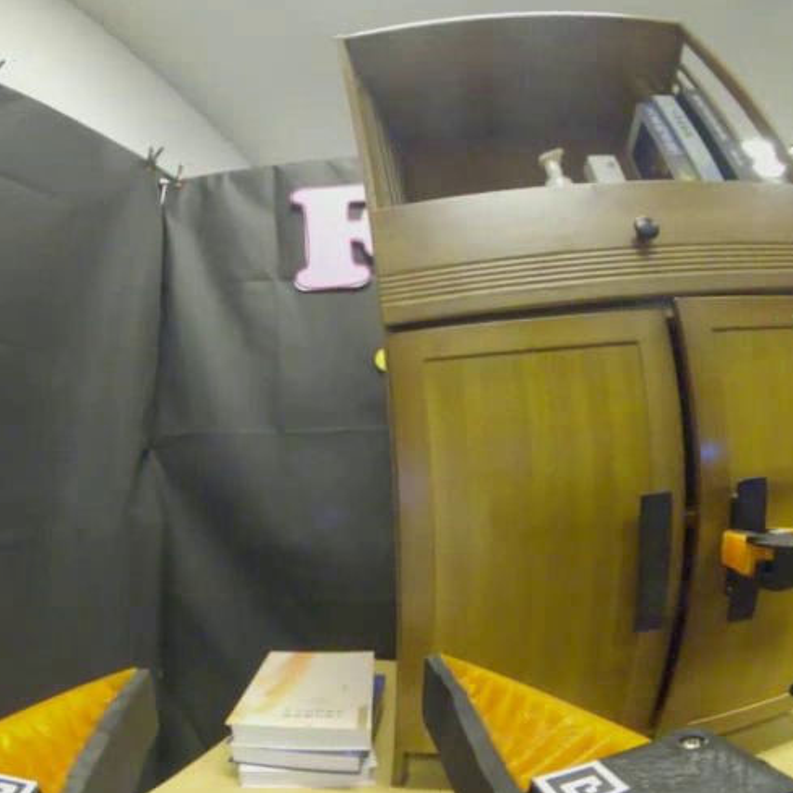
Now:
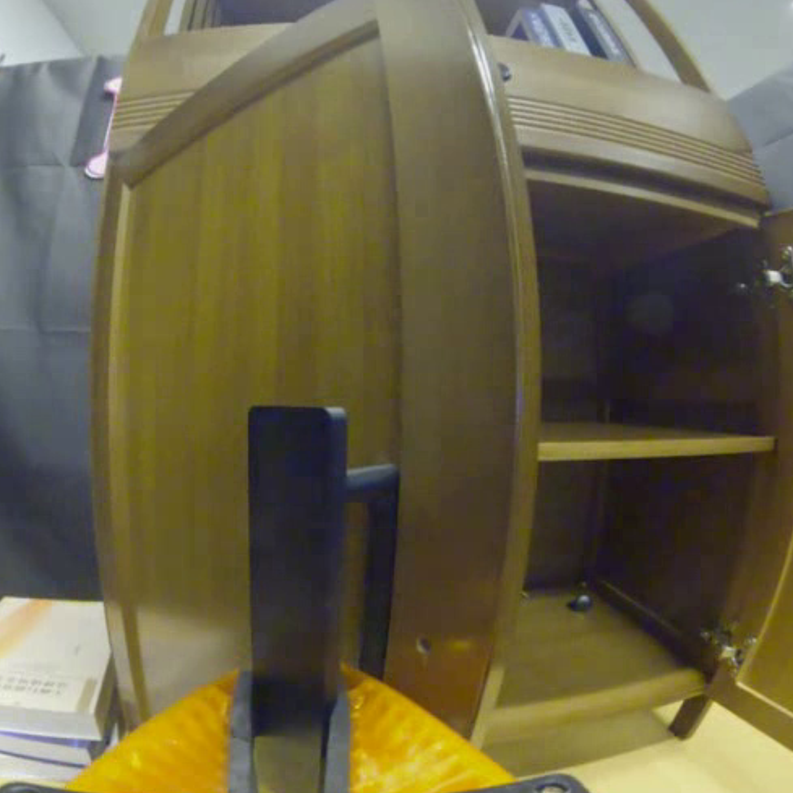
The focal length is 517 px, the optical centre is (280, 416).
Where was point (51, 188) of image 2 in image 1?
[268, 304]
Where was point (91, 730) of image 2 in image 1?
[364, 742]
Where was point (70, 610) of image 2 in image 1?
[330, 659]
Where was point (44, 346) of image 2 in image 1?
[288, 443]
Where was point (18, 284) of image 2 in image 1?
[257, 392]
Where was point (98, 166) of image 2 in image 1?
[306, 283]
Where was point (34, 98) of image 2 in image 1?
[227, 211]
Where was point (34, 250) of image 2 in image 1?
[266, 361]
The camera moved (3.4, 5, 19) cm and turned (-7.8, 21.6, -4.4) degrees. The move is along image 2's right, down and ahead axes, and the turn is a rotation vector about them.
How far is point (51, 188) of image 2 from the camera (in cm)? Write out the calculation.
Match in image 1: (268, 304)
Lens distortion: too large to triangulate
Estimated depth ≈ 93.5 cm
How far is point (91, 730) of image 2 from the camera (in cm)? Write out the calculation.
Match in image 1: (364, 742)
Lens distortion: too large to triangulate
Estimated depth ≈ 38.0 cm
